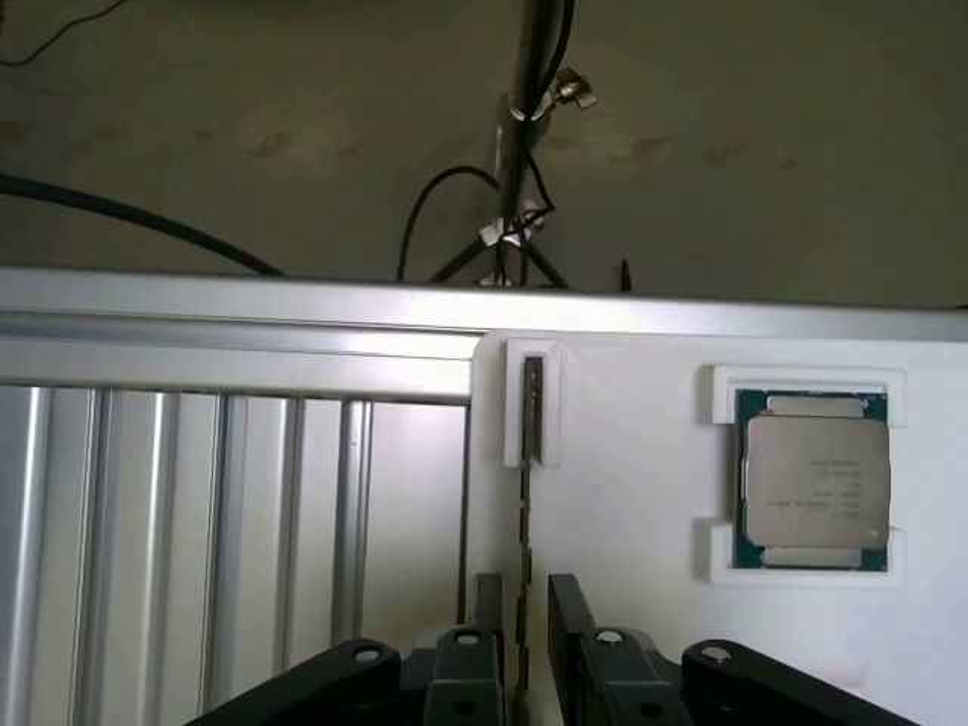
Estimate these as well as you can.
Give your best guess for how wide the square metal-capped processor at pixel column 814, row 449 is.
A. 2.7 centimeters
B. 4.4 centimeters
B. 4.4 centimeters

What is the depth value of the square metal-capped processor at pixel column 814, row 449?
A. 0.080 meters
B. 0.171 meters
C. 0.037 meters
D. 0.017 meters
B. 0.171 meters

